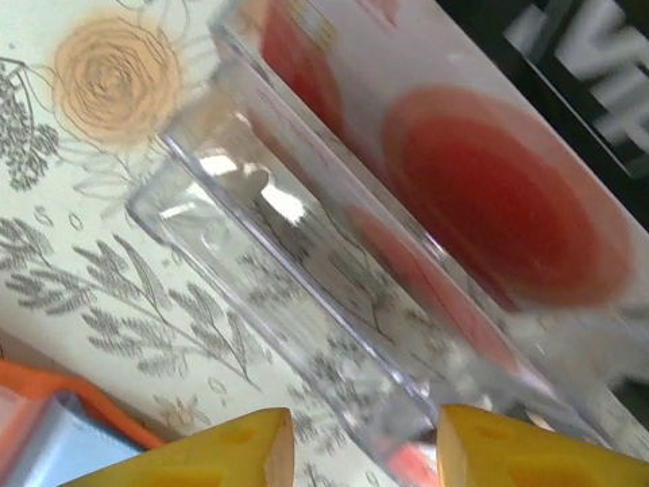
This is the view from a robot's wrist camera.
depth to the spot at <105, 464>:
17 centimetres
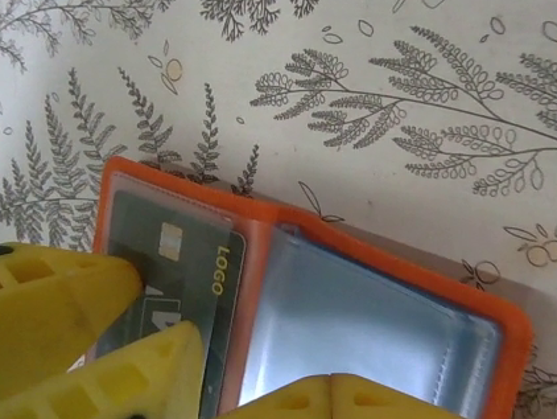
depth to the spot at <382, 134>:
14 centimetres
